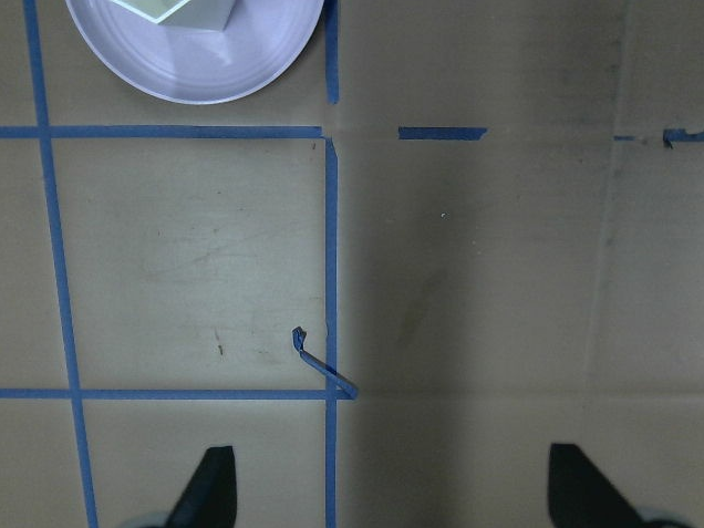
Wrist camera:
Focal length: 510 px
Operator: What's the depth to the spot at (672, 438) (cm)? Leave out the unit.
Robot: 49.5
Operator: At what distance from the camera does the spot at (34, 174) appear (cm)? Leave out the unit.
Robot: 43.6
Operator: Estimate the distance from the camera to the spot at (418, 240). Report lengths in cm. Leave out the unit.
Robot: 45.0
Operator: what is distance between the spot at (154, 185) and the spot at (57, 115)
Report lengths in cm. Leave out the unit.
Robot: 9.5
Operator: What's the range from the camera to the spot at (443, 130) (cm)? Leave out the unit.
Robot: 42.8
